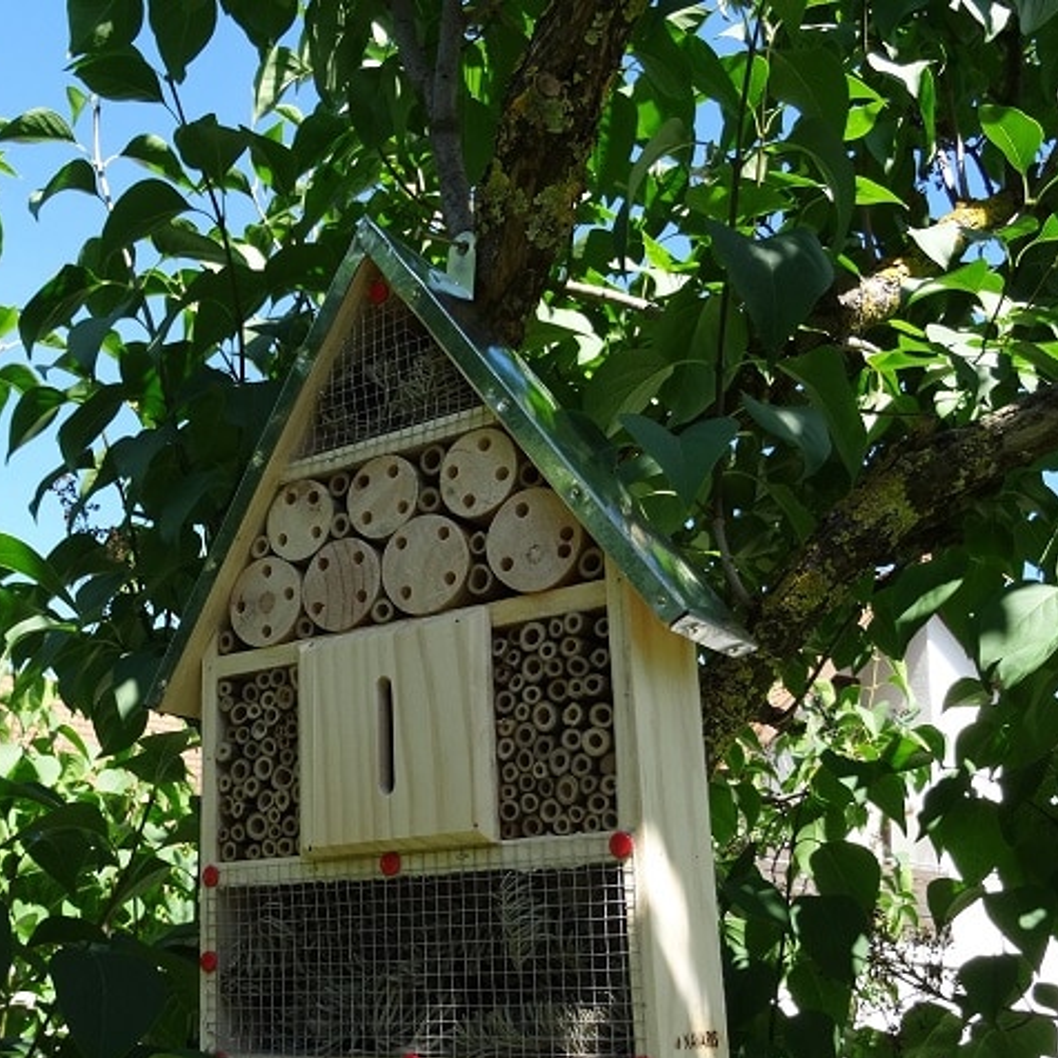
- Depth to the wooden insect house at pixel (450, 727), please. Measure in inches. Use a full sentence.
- The range from the camera to the wooden insect house at pixel (450, 727) is 43.6 in.
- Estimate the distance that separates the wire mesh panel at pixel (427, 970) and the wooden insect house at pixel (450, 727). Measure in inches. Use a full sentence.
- The direct distance between the wire mesh panel at pixel (427, 970) and the wooden insect house at pixel (450, 727) works out to 4.3 in.
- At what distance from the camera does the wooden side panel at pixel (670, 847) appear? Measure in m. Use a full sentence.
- In this image, the depth of the wooden side panel at pixel (670, 847) is roughly 1.092 m.
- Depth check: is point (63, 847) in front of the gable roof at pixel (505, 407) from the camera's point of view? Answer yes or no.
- no
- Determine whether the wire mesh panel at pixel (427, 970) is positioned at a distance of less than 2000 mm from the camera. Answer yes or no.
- yes
